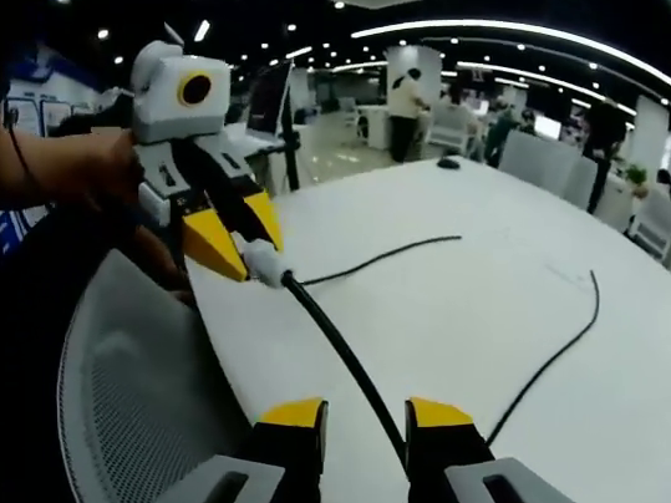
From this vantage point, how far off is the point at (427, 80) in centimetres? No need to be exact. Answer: Around 505 cm.
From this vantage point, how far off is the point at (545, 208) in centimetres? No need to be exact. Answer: Around 67 cm.
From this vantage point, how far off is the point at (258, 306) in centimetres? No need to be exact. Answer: Around 37 cm.
